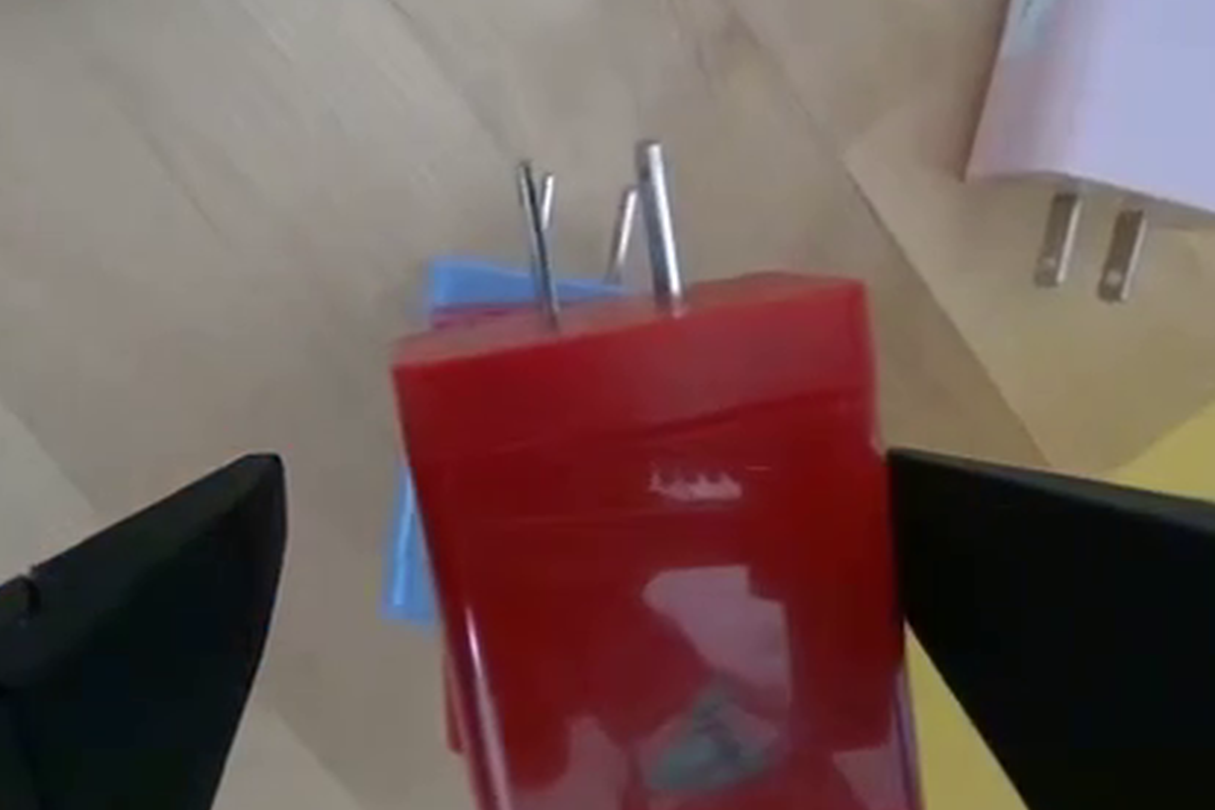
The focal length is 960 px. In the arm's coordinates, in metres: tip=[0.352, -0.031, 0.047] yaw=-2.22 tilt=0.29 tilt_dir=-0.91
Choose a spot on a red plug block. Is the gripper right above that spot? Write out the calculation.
Red plug block: pixel (652, 544)
Spot straight below the gripper: (596, 495)
Offset right in the picture ~ 0.002 m
Offset up in the picture ~ 0.000 m
Picture right, in the arm's axes = (cos(yaw), sin(yaw)) = (cos(-2.22), sin(-2.22)) = (-0.605, -0.797)
Picture up, in the arm's axes = (-sin(yaw), cos(yaw)) = (0.797, -0.605)
Move = offset right * picture right + offset up * picture up = 0.002 * (-0.605, -0.797) + 0.000 * (0.797, -0.605) = (-0.001, -0.002) m
Target = tip + move = (0.352, -0.031) + (-0.001, -0.002) = (0.351, -0.033) m
Length of the move = sqrt((-0.001)**2 + (-0.002)**2) = 0.002 m
Lined up (within 0.02 m)? 0.002 < 0.02, so yes
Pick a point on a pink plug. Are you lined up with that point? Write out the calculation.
Pink plug: pixel (1151, 60)
Spot straight below the gripper: (596, 495)
Offset right in the picture ~ 0.093 m
Offset up in the picture ~ 0.058 m
Picture right, in the arm's axes = (cos(yaw), sin(yaw)) = (cos(-2.22), sin(-2.22)) = (-0.605, -0.797)
Picture up, in the arm's axes = (-sin(yaw), cos(yaw)) = (0.797, -0.605)
Move = offset right * picture right + offset up * picture up = 0.093 * (-0.605, -0.797) + 0.058 * (0.797, -0.605) = (-0.010, -0.109) m
Target = tip + move = (0.352, -0.031) + (-0.010, -0.109) = (0.342, -0.140) m
Length of the move = sqrt((-0.010)**2 + (-0.109)**2) = 0.109 m
Lined up (within 0.02 m)? 0.109 >= 0.02, so no
